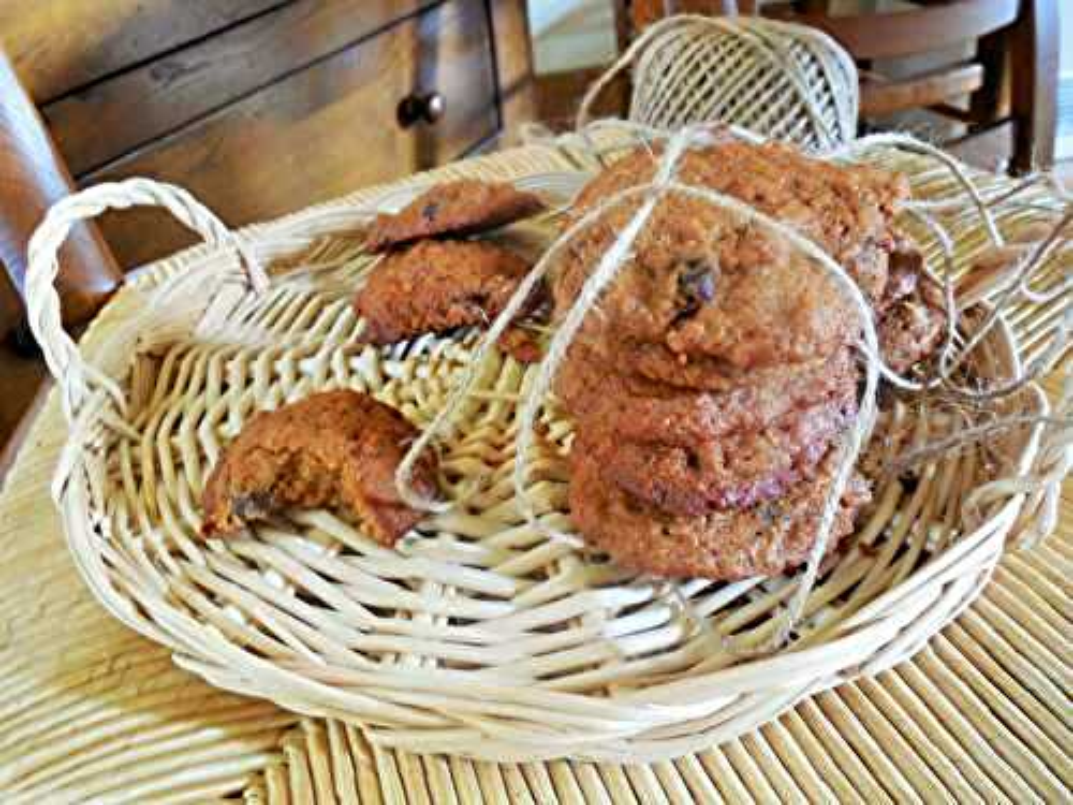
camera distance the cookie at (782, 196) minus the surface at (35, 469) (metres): -0.127
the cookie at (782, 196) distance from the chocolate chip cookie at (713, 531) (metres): 0.083
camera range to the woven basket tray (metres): 0.358
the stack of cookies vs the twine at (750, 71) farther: twine
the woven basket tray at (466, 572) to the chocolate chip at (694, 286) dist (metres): 0.098
